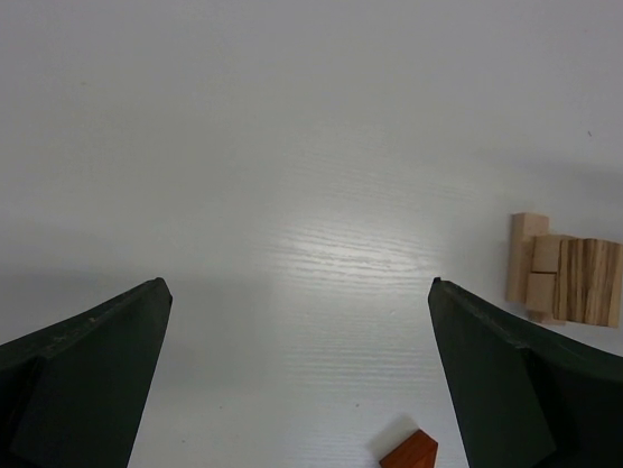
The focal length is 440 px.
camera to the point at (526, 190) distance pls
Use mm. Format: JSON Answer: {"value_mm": 373}
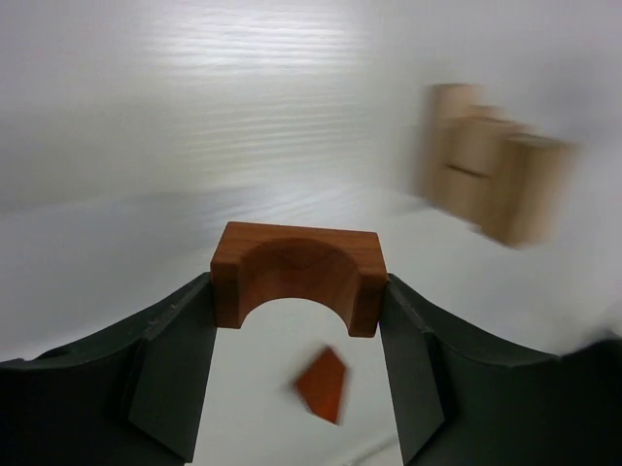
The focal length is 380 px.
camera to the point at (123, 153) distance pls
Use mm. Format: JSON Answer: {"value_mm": 166}
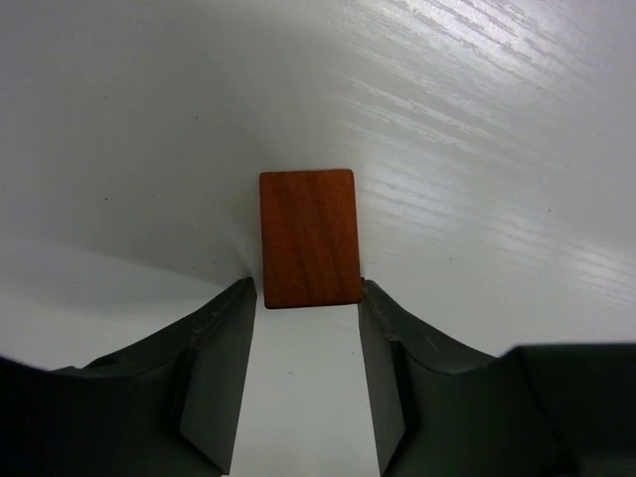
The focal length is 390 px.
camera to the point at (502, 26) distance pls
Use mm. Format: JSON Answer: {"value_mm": 99}
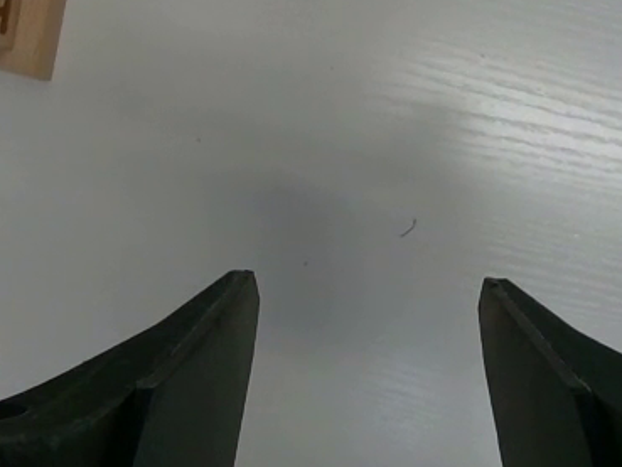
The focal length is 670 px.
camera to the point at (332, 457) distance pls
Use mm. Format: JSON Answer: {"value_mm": 322}
